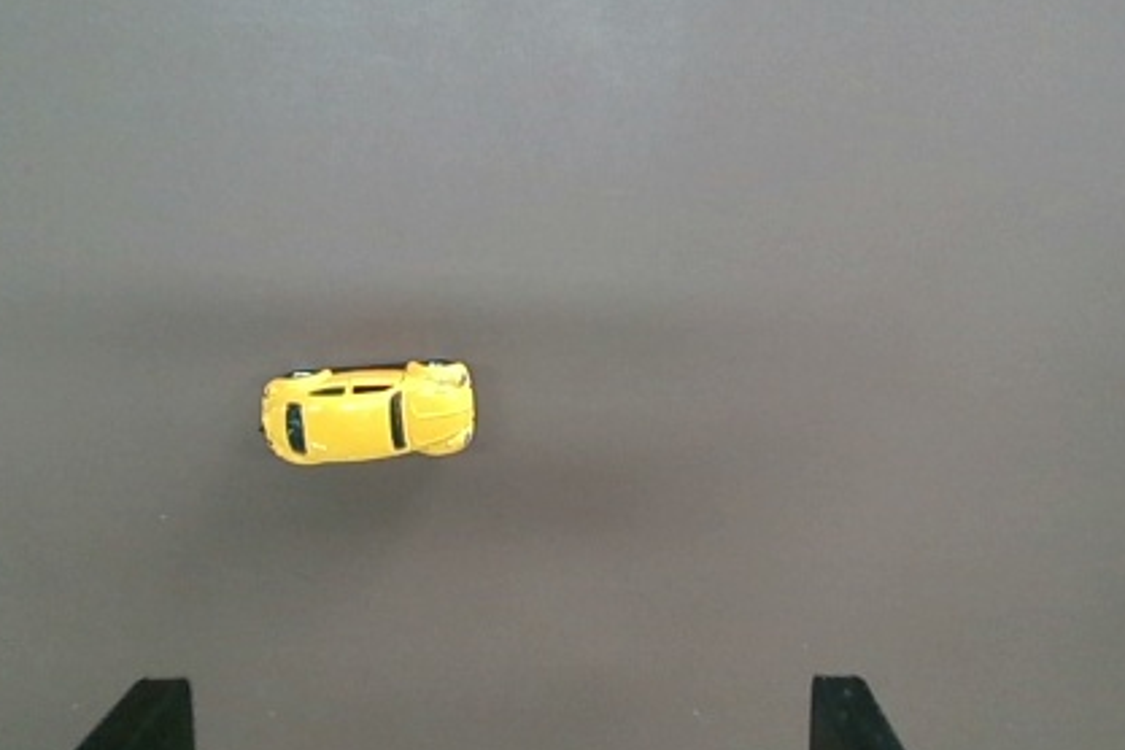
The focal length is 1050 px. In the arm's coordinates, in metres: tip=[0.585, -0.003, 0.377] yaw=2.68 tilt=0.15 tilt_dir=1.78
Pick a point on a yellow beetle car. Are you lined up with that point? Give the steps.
Yellow beetle car: at (381, 411)
Spot straight below the gripper: (483, 274)
Gap right in the picture ~ -0.052 m
Gap up in the picture ~ -0.059 m
Picture right, in the arm's axes = (cos(yaw), sin(yaw)) = (cos(2.68), sin(2.68)) = (-0.895, 0.445)
Picture up, in the arm's axes = (-sin(yaw), cos(yaw)) = (-0.445, -0.895)
Move = gap right * picture right + gap up * picture up = -0.052 * (-0.895, 0.445) + (-0.059) * (-0.445, -0.895) = (0.073, 0.030) m
New position = tip + move = (0.585, -0.003) + (0.073, 0.030) = (0.658, 0.027) m
Distance to move = sqrt(0.073**2 + 0.030**2) = 0.079 m
Lined up (within 0.02 m)? 0.079 >= 0.02, so no
